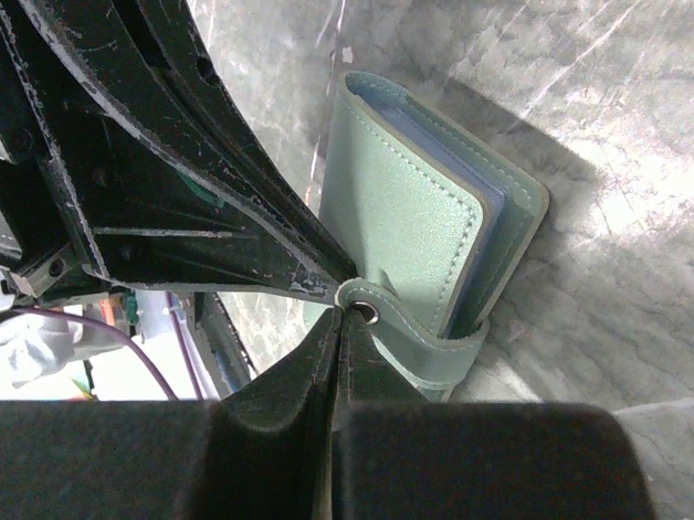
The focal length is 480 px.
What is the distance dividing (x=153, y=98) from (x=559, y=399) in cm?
13.3

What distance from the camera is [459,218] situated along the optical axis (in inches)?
4.40

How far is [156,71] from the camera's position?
0.129 m

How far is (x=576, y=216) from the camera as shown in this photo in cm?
10.9

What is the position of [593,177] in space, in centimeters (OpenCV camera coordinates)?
(5.5, -1.8, 10.4)

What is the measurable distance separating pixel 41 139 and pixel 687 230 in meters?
0.153

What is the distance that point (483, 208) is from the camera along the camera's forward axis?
0.347 ft

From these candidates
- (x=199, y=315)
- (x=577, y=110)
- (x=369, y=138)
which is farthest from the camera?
(x=199, y=315)

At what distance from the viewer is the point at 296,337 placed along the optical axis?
0.911 ft

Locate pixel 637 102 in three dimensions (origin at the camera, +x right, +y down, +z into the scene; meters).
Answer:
(0.058, -0.031, 0.093)

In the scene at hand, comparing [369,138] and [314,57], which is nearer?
[369,138]

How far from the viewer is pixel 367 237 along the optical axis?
0.490 feet

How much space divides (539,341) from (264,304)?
214 millimetres

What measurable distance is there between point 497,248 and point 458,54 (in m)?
0.054

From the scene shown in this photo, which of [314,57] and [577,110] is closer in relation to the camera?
[577,110]

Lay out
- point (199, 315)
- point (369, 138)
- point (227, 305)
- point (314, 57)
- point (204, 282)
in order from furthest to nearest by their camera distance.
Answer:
point (199, 315), point (227, 305), point (314, 57), point (204, 282), point (369, 138)

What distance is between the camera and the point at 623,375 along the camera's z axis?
10.8cm

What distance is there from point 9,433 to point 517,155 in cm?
11.5

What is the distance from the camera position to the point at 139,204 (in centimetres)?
15.3

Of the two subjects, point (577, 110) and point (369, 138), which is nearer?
point (577, 110)

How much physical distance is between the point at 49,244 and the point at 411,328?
0.115 meters

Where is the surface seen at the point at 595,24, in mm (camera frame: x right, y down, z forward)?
(51, -48, 96)

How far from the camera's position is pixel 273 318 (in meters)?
0.303
